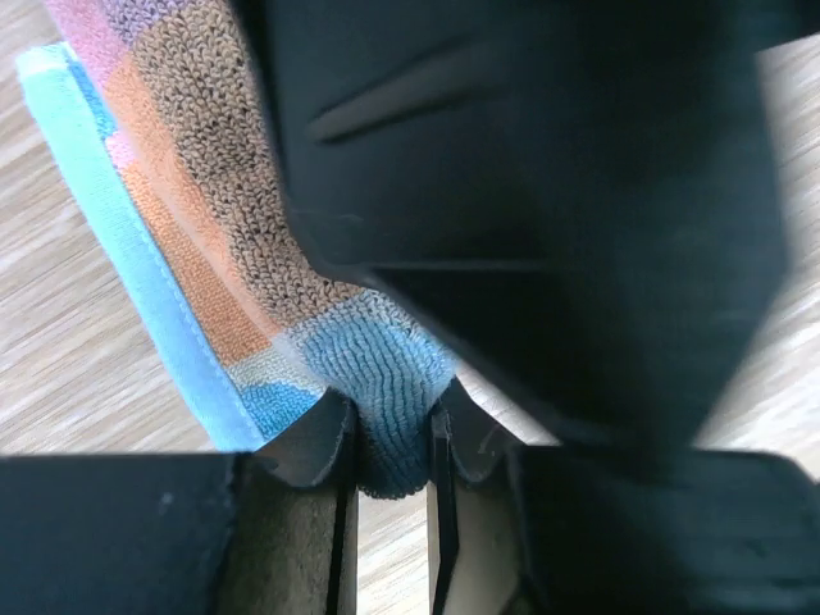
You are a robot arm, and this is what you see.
[INFO] remaining stroke from fingertips to the cloth seen at <167, 63>: 0.05 metres
[INFO] the cloth seen at <167, 63> sideways distance from gripper: left: 0.06 metres
